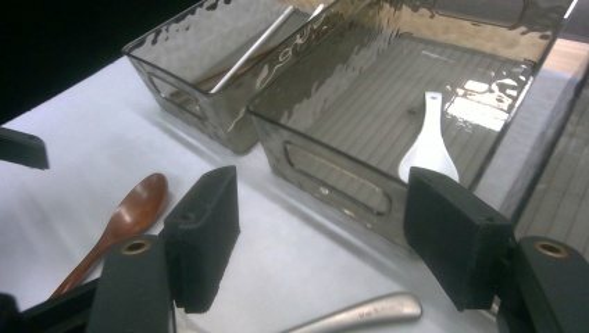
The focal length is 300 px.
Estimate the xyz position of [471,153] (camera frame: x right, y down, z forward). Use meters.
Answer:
(0.150, -0.011, 0.254)

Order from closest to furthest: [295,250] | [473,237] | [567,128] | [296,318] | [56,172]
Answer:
[473,237] → [296,318] → [295,250] → [567,128] → [56,172]

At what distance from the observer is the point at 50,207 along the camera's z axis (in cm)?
29.1

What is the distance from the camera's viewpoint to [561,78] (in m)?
0.286

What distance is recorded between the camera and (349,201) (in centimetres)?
21.4

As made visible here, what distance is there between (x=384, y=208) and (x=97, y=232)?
0.798 ft

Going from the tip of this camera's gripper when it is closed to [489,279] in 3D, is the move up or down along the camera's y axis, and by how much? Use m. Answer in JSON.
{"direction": "down", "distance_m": 0.020}

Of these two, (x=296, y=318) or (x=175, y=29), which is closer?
(x=296, y=318)

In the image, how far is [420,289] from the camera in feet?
0.646

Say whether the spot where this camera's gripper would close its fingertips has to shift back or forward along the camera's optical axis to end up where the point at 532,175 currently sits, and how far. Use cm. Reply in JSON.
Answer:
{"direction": "forward", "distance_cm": 3.9}

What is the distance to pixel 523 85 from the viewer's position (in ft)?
0.960

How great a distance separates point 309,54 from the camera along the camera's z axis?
251 millimetres

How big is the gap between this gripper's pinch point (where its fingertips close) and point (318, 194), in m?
0.129

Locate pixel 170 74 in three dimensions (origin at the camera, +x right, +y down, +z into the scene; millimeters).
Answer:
(-108, -81, 262)

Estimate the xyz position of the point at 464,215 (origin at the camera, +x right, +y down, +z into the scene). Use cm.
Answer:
(4.1, 1.2, 7.2)

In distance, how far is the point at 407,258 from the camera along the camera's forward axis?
210mm

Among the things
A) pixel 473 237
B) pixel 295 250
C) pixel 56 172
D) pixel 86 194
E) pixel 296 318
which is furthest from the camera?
pixel 56 172

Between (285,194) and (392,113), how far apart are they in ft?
0.439

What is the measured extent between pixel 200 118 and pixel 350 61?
16.2cm

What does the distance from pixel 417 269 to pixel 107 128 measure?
35.7 cm

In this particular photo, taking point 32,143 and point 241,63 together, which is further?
point 241,63

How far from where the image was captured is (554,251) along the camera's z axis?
64 millimetres

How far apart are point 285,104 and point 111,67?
33.2cm

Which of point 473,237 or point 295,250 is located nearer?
point 473,237

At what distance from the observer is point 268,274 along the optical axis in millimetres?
219

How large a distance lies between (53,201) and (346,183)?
287mm

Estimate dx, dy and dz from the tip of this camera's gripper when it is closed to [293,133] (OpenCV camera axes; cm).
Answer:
(-0.9, -2.8, 8.3)
